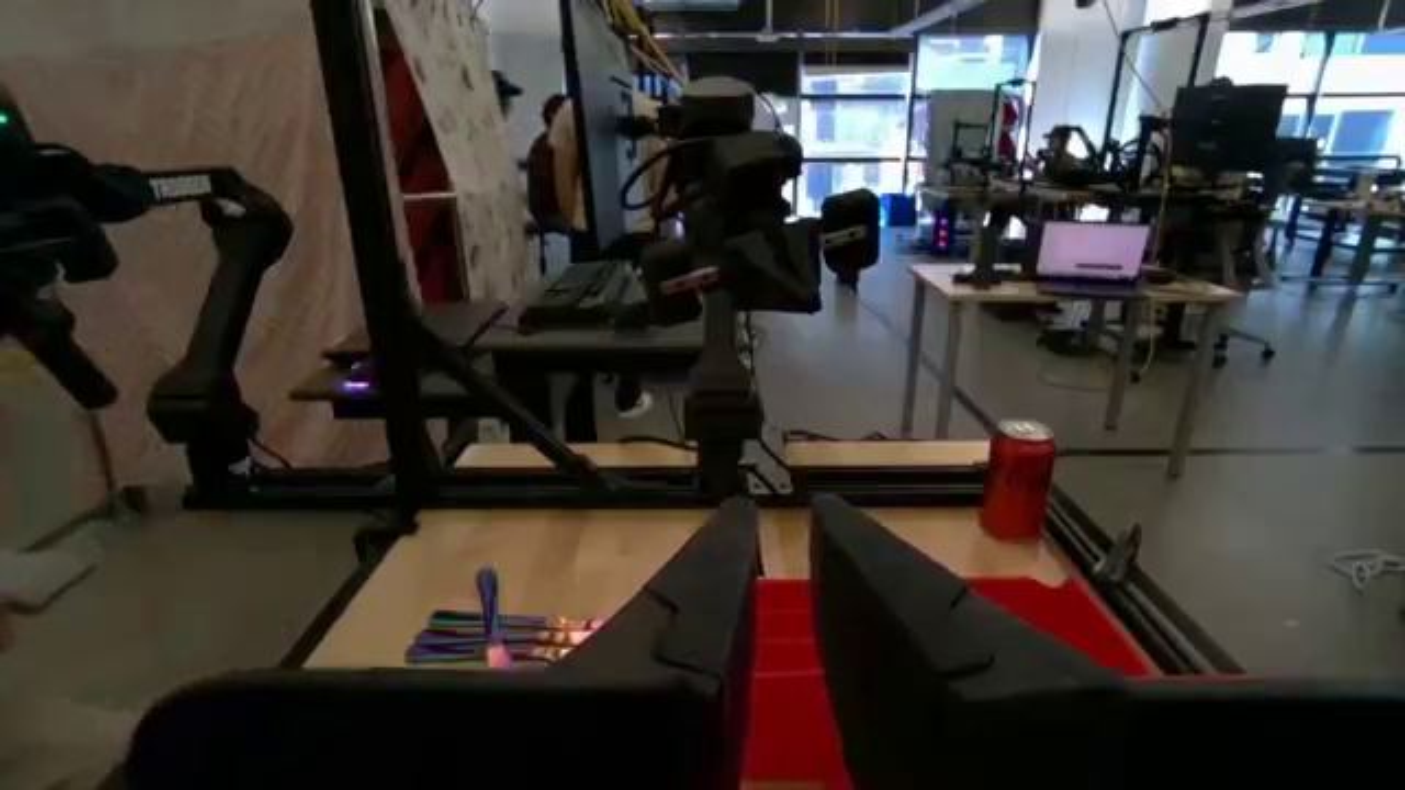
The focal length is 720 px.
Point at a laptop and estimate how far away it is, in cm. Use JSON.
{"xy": [1089, 251], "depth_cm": 243.2}
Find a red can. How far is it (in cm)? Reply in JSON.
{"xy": [1021, 442], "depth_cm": 72.0}
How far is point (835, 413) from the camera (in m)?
3.176
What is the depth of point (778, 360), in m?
3.826
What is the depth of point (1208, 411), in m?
3.152
